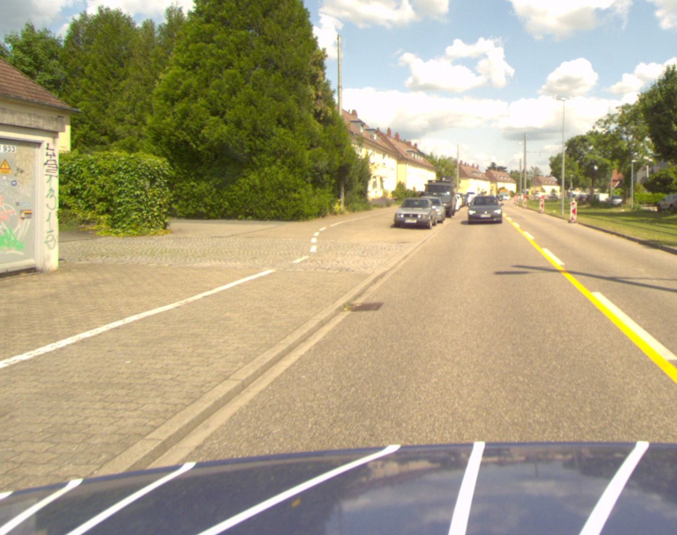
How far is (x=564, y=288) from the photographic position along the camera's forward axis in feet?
25.0

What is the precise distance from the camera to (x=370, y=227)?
2210 cm

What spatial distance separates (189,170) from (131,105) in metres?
18.2

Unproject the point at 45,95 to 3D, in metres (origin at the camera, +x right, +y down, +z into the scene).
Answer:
(-16.86, -10.70, 34.45)

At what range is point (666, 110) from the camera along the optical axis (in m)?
29.2

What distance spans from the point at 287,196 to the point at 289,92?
512 centimetres

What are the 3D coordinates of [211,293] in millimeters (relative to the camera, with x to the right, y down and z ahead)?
(-1895, 372, 8949)

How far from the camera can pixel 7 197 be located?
9386mm

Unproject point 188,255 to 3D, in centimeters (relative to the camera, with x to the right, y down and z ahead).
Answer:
(-355, -41, 1404)

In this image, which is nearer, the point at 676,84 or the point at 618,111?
the point at 676,84

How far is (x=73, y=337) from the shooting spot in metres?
6.63

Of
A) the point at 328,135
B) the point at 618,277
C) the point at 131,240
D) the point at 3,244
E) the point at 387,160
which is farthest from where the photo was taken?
the point at 387,160

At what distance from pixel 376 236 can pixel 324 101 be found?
430 inches

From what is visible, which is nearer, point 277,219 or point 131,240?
point 131,240

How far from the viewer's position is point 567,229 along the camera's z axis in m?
19.5

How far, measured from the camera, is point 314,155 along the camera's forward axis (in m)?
24.8

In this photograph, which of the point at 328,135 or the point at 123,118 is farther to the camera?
the point at 123,118

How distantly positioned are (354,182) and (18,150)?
23.6 metres

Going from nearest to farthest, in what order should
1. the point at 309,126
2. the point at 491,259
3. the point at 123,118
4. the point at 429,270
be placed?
the point at 429,270 → the point at 491,259 → the point at 309,126 → the point at 123,118

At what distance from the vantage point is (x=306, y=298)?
841 centimetres

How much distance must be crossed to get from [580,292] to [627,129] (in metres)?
45.6

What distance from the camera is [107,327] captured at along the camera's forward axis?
705cm

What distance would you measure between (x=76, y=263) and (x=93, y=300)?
4.65 meters
